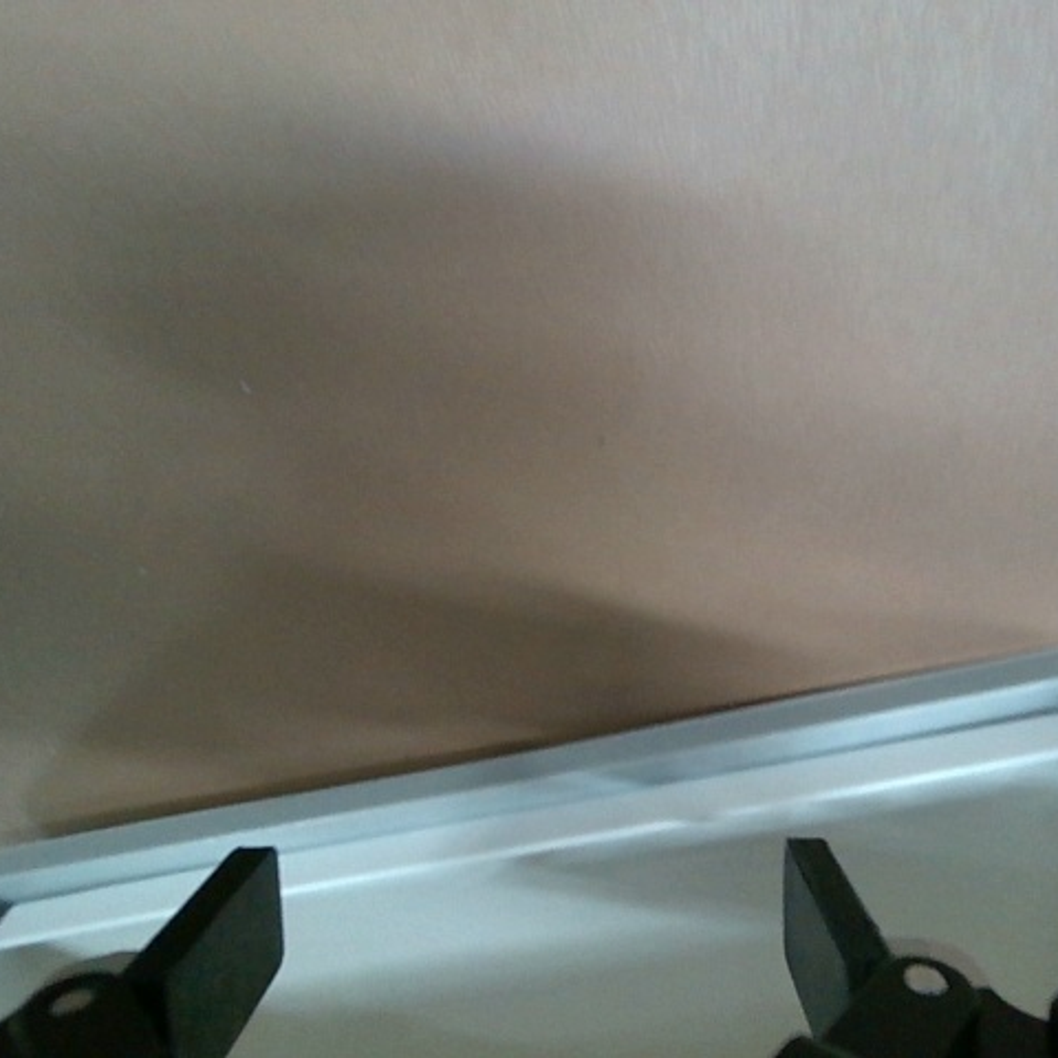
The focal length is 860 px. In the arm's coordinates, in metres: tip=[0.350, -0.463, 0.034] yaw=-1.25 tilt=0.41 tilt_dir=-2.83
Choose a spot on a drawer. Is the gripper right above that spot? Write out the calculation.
Drawer: at (543, 776)
Spot straight below the gripper: (543, 758)
Error right in the image ≈ -0.001 m
Error up in the image ≈ -0.003 m
Image right, in the arm's axes = (cos(yaw), sin(yaw)) = (cos(-1.25), sin(-1.25)) = (0.315, -0.949)
Image up, in the arm's axes = (-sin(yaw), cos(yaw)) = (0.949, 0.315)
Move = error right * image right + error up * image up = -0.001 * (0.315, -0.949) + (-0.003) * (0.949, 0.315) = (-0.003, 0.000) m
New position = tip + move = (0.350, -0.463) + (-0.003, 0.000) = (0.347, -0.463) m
Length of the move = sqrt((-0.003)^2 + 0.000^2) = 0.003 m
Lined up (within 0.02 m)? 0.003 < 0.02, so yes
